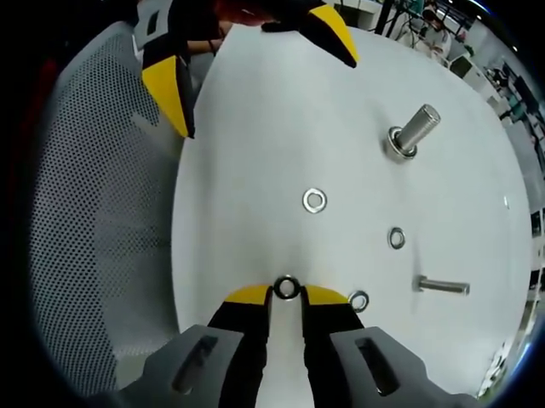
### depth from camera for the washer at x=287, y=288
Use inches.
4.8 inches

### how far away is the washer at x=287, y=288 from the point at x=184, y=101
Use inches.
5.3 inches

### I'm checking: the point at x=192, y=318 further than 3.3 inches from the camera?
Yes

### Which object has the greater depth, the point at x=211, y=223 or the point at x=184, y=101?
The point at x=211, y=223

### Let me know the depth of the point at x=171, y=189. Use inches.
6.1 inches

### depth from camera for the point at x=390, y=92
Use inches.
6.8 inches

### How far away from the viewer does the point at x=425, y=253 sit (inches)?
4.9 inches

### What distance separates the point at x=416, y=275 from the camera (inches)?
4.8 inches

